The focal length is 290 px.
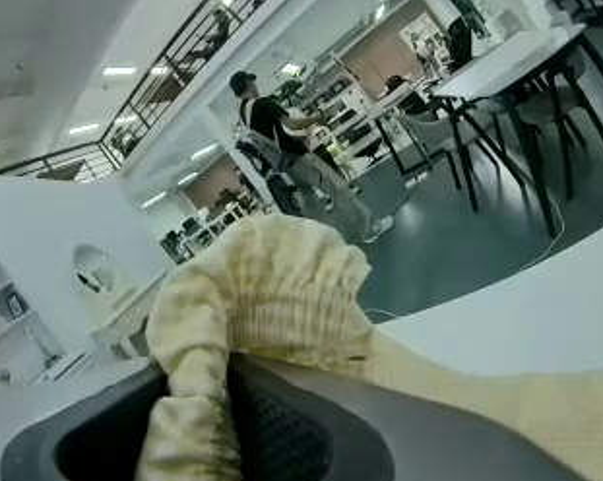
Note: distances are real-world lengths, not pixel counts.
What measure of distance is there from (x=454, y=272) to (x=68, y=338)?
3028 mm

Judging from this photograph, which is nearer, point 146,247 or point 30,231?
point 30,231

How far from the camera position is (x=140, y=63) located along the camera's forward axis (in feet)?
21.188

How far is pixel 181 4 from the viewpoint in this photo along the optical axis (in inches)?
215.82

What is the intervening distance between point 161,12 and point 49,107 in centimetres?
388.4

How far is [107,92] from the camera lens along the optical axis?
256.11 inches

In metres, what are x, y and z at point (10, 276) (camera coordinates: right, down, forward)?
(-2.467, 0.399, 1.738)

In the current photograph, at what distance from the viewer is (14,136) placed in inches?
194.96

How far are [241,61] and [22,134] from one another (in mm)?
6563

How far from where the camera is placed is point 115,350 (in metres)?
2.416

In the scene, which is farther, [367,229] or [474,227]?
[367,229]

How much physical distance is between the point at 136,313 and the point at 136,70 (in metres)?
7.629

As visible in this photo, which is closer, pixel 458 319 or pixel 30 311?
pixel 458 319

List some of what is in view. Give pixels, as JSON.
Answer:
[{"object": "gathered waistband", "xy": [256, 284]}]

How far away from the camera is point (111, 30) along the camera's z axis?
4.353 meters

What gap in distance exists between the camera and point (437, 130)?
177.7 centimetres

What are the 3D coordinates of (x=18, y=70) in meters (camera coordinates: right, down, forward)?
(-5.649, -3.580, 3.579)

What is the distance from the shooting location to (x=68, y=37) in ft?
12.715
